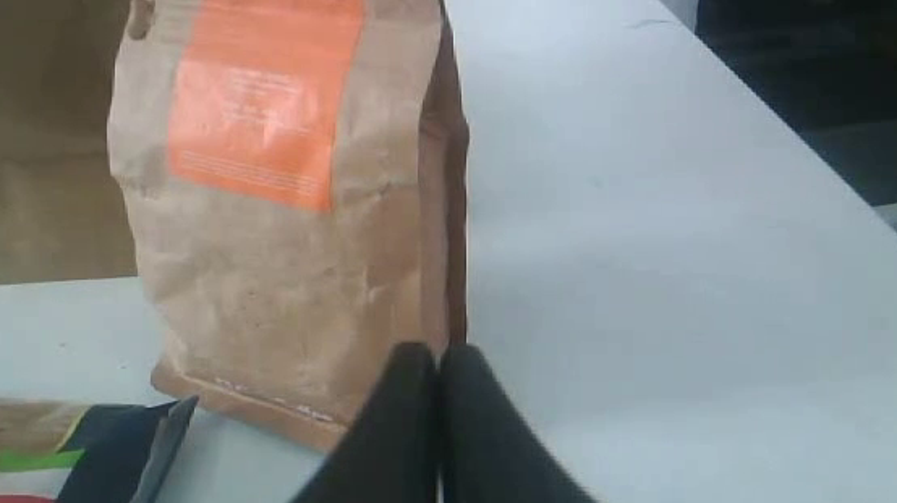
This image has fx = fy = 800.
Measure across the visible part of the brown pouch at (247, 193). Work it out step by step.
Real size ≈ 13.4 cm
Edge pixels: (123, 192), (464, 195)
Size in the image = √((464 - 123)² + (195 - 192)²) = 341 px
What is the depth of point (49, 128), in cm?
37.6
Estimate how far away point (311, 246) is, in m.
0.276
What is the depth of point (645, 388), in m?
0.327
